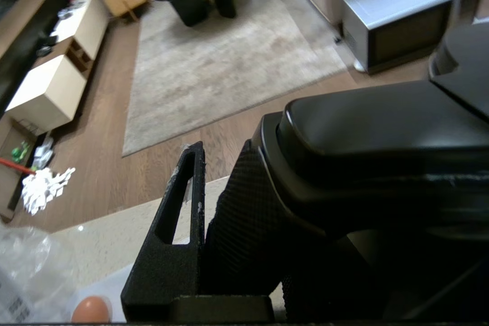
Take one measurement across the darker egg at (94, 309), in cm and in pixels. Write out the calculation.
Actual size ≈ 4.2 cm
Edges: (75, 309), (109, 309)
Size in the image = 109 − 75 = 34 px
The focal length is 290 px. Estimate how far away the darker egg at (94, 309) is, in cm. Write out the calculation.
Depth = focal length × actual size / size in the image = 290 × 4.2 / 34 = 35.8 cm
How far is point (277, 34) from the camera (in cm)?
219.8
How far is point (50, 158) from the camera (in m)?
2.484
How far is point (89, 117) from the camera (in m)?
2.641
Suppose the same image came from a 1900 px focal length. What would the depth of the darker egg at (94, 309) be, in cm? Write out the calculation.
Depth = focal length × actual size / size in the image = 1900 × 4.2 / 34 = 234.7 cm
